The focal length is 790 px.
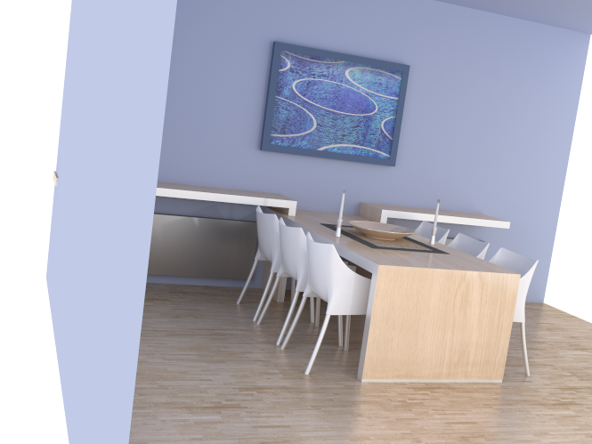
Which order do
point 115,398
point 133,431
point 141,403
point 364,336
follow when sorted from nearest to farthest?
point 115,398, point 133,431, point 141,403, point 364,336

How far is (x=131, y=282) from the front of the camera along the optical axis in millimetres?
2127

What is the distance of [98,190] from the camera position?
10.2 ft

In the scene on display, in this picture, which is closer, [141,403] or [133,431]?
[133,431]

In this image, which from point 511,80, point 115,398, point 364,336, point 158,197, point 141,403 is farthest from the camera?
point 511,80

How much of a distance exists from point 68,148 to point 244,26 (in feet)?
7.00

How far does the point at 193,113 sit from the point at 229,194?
776 millimetres

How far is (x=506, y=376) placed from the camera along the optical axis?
5173 mm

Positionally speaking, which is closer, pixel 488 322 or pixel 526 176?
pixel 488 322

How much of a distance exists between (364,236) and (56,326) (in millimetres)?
2220

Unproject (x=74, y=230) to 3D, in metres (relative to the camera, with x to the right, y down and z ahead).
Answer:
(-1.12, 0.05, 4.06)

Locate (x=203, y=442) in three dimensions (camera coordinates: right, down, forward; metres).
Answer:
(-0.42, 0.99, 3.57)

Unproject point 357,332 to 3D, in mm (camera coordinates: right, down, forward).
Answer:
(456, 818, 5827)

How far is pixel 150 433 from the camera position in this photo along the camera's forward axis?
360cm

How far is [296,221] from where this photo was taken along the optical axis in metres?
6.10

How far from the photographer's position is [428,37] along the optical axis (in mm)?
7017

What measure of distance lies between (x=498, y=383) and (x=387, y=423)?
48.6 inches

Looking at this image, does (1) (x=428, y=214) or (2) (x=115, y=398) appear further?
(1) (x=428, y=214)

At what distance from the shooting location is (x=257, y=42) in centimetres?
653

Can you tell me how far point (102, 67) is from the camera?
334 cm

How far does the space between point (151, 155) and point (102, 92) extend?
4.57ft

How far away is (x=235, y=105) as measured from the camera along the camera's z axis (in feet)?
21.5

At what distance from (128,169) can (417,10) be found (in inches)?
202
